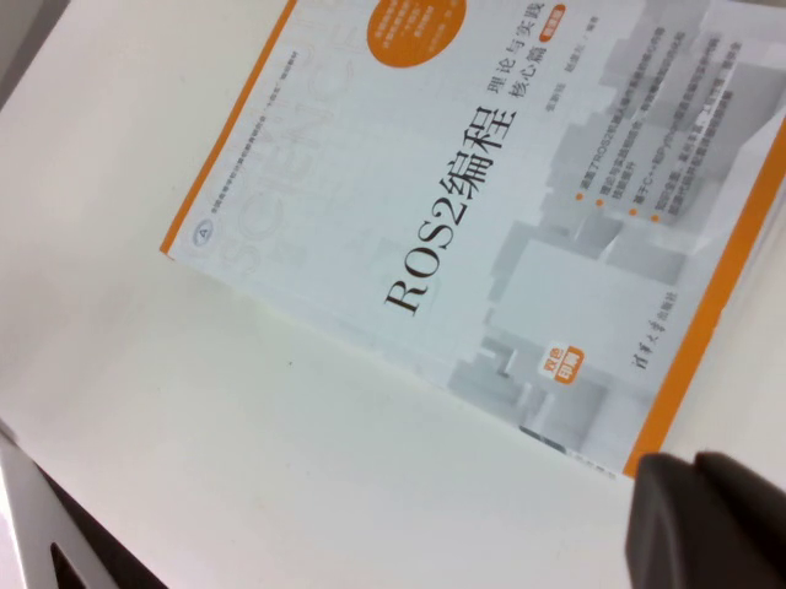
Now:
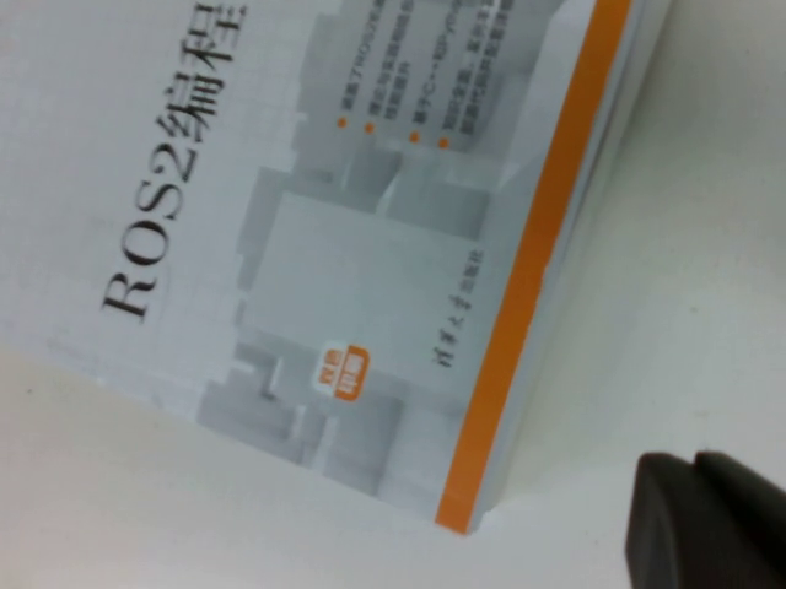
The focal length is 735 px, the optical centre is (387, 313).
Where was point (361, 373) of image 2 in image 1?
[576, 366]
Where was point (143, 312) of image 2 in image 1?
[415, 308]
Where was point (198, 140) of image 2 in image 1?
[469, 198]
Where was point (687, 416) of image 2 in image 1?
out of view
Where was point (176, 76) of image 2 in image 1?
[457, 154]
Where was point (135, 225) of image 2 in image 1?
[416, 249]
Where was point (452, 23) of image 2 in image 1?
[669, 141]
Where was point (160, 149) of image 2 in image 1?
[440, 201]
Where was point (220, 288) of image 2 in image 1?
[475, 298]
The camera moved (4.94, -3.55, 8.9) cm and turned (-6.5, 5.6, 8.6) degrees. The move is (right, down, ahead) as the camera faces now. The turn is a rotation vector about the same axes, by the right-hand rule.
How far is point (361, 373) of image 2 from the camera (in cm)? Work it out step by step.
Same point in image 1: (576, 366)
Lens distortion: small
With the camera's turn undone = (576, 366) rotated by (6.5, -5.6, -8.6) degrees = (501, 260)
Disparity in x = 501 − 361 = 140 px
Pixels from centre = 501 − 387 = 114 px
Depth = (focal length × move right − pixels from centre × move ahead) ÷ disparity = (735 × 4.94 − 114 × 8.9) ÷ 140 = (3630.9 − 1014.6) ÷ 140 = 2616.3 ÷ 140 = 18.7 cm
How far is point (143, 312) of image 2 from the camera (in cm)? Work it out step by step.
Same point in image 1: (415, 308)
Lens distortion: small
With the camera's turn undone = (415, 308) rotated by (6.5, -5.6, -8.6) degrees = (336, 226)
Disparity in x = 336 − 143 = 193 px
Pixels from centre = 336 − 387 = -51 px
Depth = (focal length × move right − pixels from centre × move ahead) ÷ disparity = (735 × 4.94 − (-51) × 8.9) ÷ 193 = (3630.9 − (-453.9)) ÷ 193 = 4084.8 ÷ 193 = 21.2 cm
